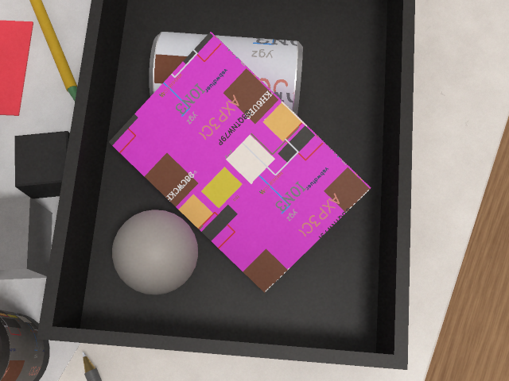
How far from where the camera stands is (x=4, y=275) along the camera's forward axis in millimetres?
513

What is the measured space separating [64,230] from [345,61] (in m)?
0.288

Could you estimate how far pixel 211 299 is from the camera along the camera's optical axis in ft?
1.742

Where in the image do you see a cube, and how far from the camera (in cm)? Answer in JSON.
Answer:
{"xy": [40, 163], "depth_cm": 51.9}

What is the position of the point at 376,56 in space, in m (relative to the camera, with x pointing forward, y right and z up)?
(0.585, 0.111, 0.121)

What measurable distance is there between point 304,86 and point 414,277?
193mm

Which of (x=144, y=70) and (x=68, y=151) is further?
(x=144, y=70)

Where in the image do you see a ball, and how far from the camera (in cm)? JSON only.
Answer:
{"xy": [155, 252], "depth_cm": 47.5}

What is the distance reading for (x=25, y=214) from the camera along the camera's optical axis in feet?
1.627

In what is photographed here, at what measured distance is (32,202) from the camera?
50.4 cm

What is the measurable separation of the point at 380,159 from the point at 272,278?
5.65 inches

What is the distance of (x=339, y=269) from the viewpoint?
536 mm

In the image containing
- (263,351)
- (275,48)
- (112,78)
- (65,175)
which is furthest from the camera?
(112,78)

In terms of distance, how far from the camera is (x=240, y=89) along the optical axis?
500mm

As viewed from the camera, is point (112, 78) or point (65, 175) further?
point (112, 78)

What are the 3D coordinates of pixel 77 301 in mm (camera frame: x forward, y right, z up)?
(513, -141, -88)

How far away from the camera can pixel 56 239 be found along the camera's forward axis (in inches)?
18.55

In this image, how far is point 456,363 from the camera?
1.166m

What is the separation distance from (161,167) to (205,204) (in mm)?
46
